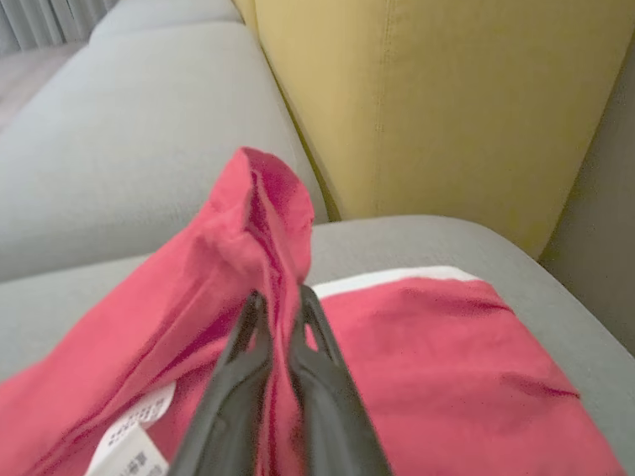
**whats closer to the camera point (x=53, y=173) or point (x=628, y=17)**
Point (x=628, y=17).

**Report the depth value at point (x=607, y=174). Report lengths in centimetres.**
~53.7 centimeters.

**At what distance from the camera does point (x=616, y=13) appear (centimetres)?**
~43.8 centimeters.

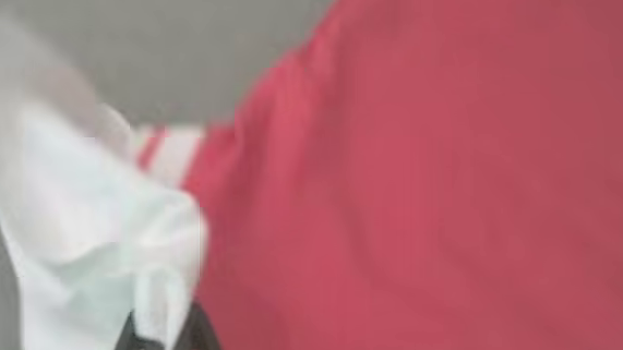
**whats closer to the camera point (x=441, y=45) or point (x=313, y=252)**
Point (x=313, y=252).

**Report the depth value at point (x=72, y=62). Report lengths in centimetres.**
~19.3 centimeters.

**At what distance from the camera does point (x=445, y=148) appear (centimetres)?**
~19.3 centimeters.

